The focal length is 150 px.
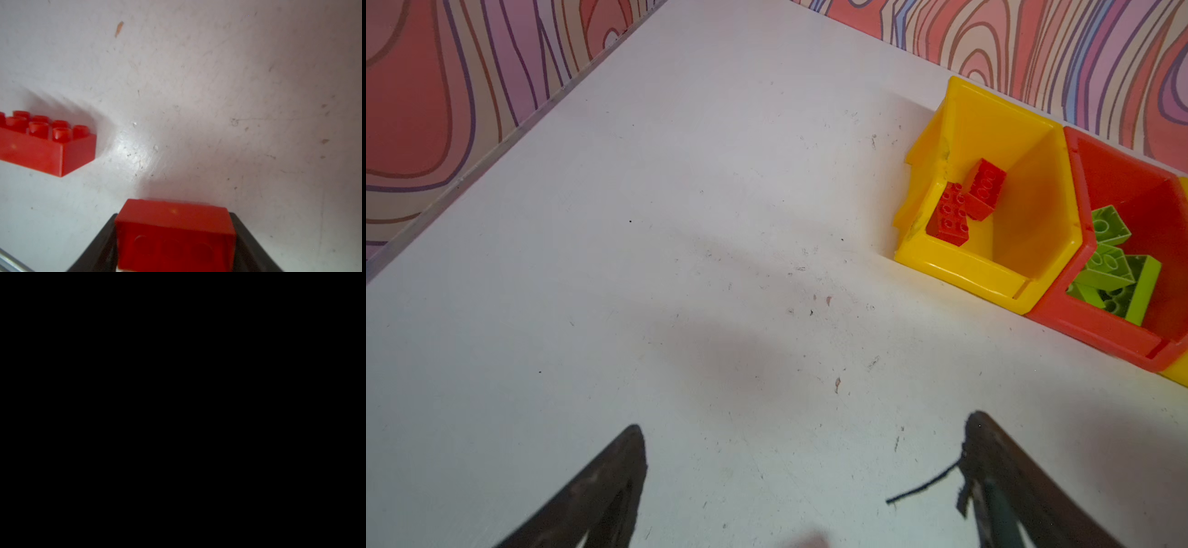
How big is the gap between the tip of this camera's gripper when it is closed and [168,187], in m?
0.024

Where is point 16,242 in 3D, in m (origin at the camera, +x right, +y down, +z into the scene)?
(-0.155, 0.094, 0.132)

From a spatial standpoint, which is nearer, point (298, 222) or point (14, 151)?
point (14, 151)

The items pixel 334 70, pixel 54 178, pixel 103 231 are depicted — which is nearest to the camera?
pixel 103 231

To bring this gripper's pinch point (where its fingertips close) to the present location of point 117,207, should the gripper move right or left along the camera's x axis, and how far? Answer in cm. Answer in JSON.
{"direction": "left", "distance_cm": 4.3}

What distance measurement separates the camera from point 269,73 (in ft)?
0.318

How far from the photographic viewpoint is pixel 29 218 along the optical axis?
0.127m

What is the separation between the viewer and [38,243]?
13.1cm

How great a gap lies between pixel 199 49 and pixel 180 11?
0.024 m

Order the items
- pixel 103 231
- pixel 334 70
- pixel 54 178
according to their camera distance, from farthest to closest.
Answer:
pixel 54 178 > pixel 334 70 > pixel 103 231

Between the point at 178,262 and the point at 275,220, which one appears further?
the point at 275,220

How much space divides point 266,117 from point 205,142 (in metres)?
0.041

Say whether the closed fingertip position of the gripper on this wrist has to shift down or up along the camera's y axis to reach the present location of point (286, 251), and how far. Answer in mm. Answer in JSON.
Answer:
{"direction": "down", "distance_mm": 26}

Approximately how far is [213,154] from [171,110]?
0.134 ft

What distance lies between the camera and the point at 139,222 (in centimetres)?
8.9

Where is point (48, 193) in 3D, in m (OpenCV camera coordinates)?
(-0.112, 0.045, 0.121)

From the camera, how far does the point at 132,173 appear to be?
113 millimetres

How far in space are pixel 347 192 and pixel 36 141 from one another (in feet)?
0.628

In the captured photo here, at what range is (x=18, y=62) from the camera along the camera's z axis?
102mm

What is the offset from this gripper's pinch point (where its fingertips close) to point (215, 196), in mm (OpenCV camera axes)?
(32, -9, 17)

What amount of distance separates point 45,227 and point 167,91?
0.506 feet

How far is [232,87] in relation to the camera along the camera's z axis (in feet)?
0.325

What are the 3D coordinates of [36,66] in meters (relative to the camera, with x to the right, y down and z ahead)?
(-0.104, -0.047, 0.102)

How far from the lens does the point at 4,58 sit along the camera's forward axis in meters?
0.103

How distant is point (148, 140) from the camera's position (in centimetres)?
10.8

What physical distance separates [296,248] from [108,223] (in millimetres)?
127
